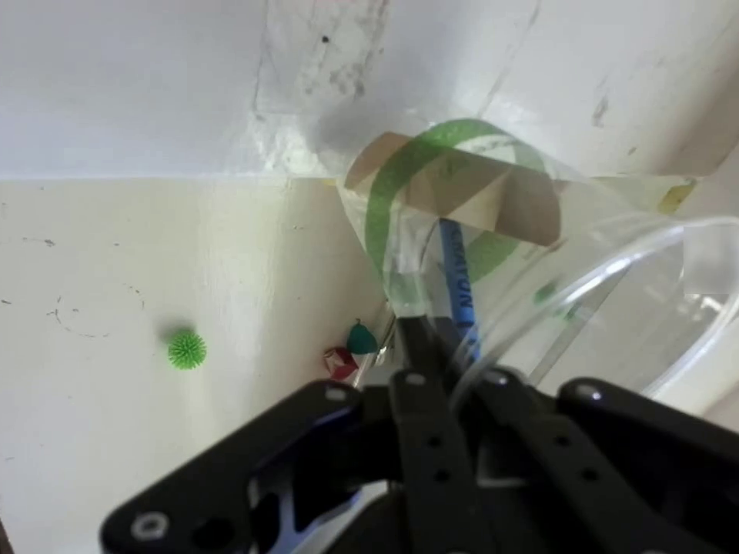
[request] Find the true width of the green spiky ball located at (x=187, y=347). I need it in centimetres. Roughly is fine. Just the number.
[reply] 4
